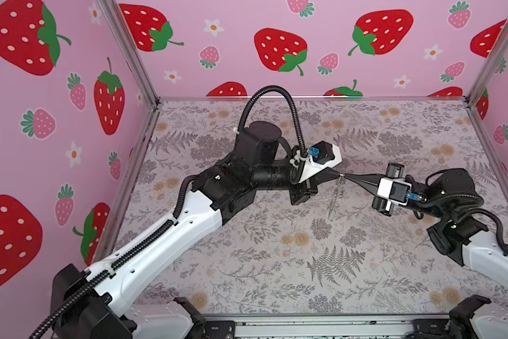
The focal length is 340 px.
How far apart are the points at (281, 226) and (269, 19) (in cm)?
62.0
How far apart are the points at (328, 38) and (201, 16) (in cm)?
40.3
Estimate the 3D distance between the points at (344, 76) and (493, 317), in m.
0.821
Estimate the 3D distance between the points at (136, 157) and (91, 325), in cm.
83.1
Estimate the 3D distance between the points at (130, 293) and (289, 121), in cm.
81.5
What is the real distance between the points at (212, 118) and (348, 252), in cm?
64.3
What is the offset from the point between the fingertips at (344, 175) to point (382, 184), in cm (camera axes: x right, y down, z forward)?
5.1, 0.2, -10.2
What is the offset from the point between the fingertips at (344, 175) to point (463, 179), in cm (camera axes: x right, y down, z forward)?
19.4, -0.5, -9.0
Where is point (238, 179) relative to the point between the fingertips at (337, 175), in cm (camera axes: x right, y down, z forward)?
-17.9, -1.2, -13.3
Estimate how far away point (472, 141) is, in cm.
112.1
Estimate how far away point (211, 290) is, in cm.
83.0
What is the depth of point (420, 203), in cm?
56.0
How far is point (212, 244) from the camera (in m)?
0.901
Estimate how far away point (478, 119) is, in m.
1.243
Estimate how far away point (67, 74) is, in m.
0.820
